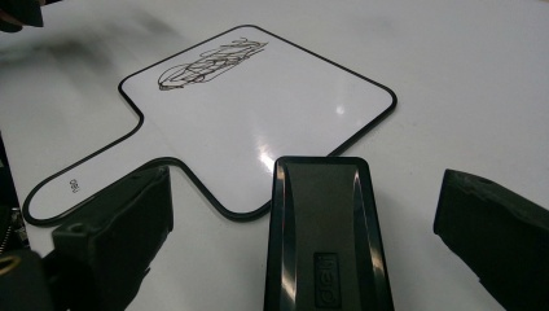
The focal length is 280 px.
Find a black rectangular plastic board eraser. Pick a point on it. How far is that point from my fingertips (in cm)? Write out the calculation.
Where the fingertips would meet: at (296, 171), depth ≈ 11.2 cm
Black rectangular plastic board eraser: at (326, 268), depth ≈ 11.3 cm
Forward = object depth - fingertip depth = 11.3 - 11.2 = 0.1 cm
Right of the fingertips ≈ 1.2 cm
Down from the fingertips ≈ 3.9 cm
Straight-line distance = √(forward² + right² + down²) = √(0.1² + 1.2² + 3.9²) = 4.1 cm
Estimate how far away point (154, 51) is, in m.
0.311
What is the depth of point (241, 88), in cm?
24.3
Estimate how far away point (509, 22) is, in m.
0.281
